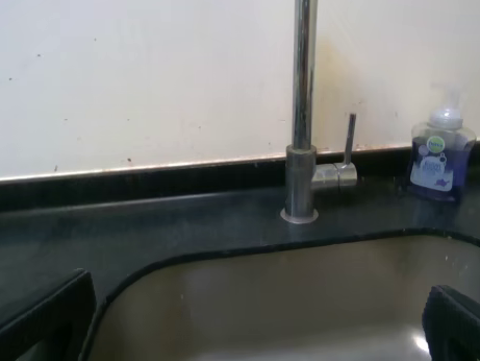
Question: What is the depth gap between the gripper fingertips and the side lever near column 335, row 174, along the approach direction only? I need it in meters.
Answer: About 0.310 meters along the axis.

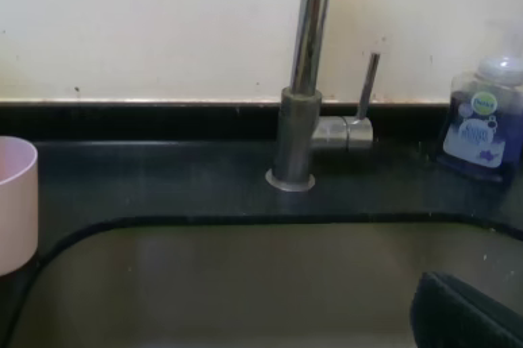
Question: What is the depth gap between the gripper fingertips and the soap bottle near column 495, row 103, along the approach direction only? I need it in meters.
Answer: About 0.321 meters along the axis.

